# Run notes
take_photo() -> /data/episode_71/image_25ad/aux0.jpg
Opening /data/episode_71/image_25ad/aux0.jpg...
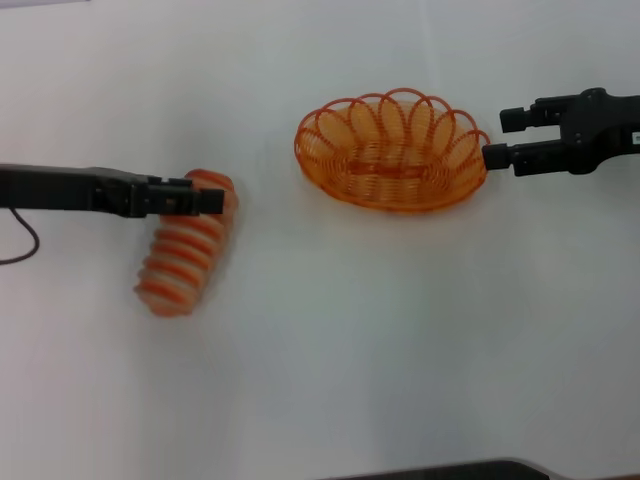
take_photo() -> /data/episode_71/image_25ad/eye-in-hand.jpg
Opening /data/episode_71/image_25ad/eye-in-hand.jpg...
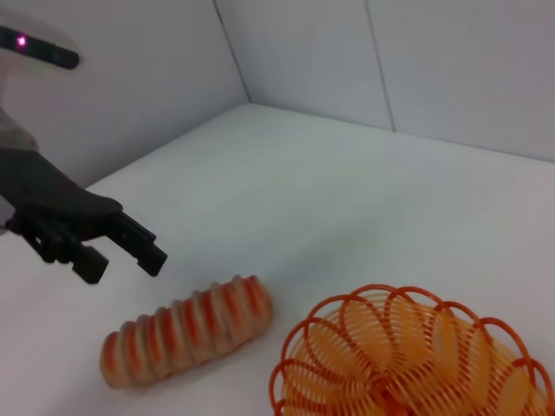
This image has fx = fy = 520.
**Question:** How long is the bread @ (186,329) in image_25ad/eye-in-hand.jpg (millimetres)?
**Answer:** 141mm end to end.

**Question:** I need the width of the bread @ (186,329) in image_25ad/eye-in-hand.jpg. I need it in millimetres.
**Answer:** Roughly 56mm.

